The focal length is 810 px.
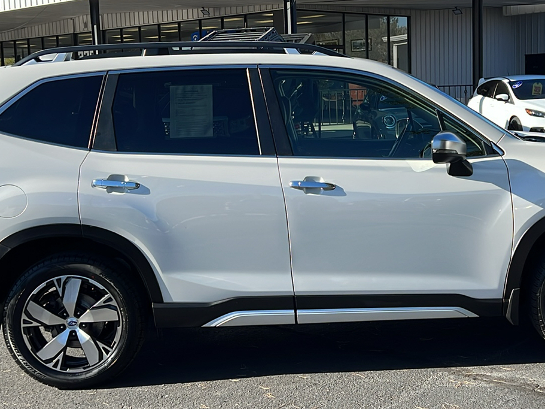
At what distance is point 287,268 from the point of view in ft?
14.2

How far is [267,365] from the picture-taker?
4.78 metres

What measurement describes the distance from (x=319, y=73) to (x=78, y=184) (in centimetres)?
144

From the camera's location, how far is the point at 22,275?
176 inches

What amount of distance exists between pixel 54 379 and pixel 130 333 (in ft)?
1.63

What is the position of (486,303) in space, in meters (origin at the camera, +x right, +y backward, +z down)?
(1.18, -4.38, 0.54)

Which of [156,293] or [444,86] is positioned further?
[444,86]

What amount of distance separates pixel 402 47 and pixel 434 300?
82.5ft

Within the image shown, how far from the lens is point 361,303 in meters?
4.35

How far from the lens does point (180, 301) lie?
173 inches

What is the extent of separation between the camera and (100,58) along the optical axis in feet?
15.3

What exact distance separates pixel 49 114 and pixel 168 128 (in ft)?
2.17

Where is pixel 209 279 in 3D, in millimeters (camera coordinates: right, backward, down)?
(-338, -4355, 404)

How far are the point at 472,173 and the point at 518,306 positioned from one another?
80 cm

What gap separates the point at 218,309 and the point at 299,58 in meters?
1.46

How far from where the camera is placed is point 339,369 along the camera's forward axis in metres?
4.63

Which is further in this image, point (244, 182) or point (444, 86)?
point (444, 86)

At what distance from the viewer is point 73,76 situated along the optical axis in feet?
14.9

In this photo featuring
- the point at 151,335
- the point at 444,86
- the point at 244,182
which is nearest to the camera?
the point at 244,182

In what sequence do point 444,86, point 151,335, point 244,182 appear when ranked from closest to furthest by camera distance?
point 244,182 < point 151,335 < point 444,86

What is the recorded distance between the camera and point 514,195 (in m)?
4.29

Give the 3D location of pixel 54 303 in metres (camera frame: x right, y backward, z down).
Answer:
(-1.19, -4.49, 0.54)

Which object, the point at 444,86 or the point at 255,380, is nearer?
the point at 255,380
